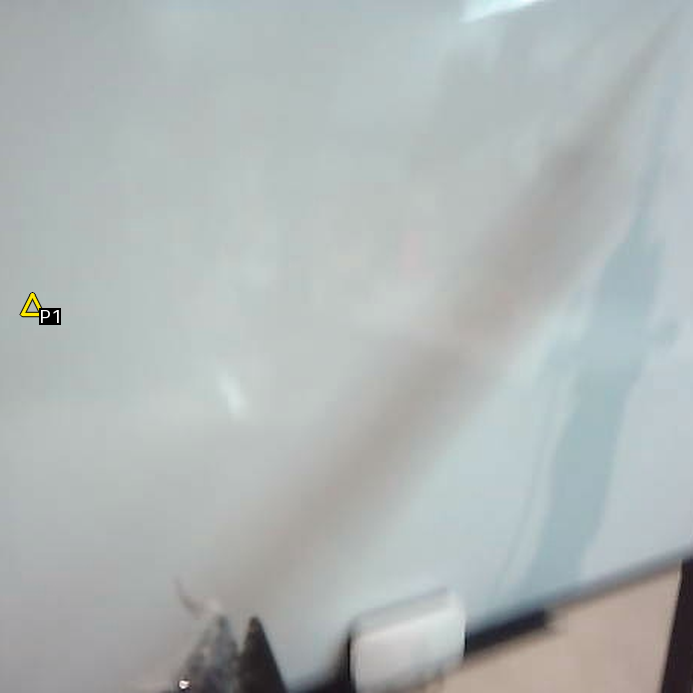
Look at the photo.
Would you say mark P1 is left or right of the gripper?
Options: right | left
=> left
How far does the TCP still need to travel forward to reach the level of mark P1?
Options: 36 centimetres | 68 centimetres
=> 36 centimetres
